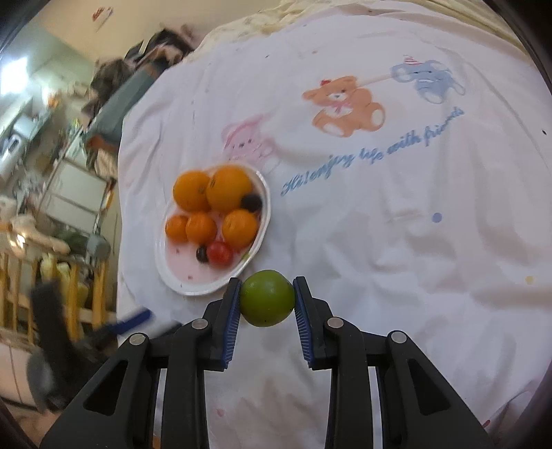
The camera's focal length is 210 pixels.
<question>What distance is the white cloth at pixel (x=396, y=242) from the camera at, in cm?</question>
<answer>17.7 cm.</answer>
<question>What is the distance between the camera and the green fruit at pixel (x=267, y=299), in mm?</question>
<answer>Around 102 mm.</answer>
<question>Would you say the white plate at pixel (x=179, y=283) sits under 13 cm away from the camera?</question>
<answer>No.</answer>
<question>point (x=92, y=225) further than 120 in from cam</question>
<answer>No.</answer>
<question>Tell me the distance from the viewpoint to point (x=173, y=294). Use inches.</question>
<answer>Estimated at 10.8 in.</answer>
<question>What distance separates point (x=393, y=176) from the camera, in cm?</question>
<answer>Point (x=393, y=176) sits about 19.4 cm away.</answer>
